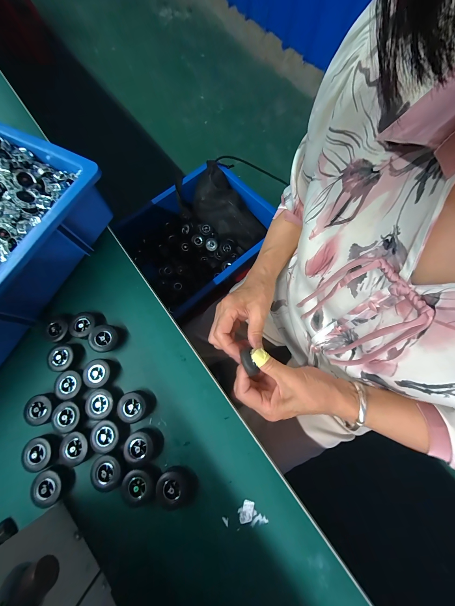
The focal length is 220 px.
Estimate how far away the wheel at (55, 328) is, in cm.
31.7
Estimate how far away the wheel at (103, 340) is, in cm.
31.0
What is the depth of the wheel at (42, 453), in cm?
27.8
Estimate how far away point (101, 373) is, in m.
0.292
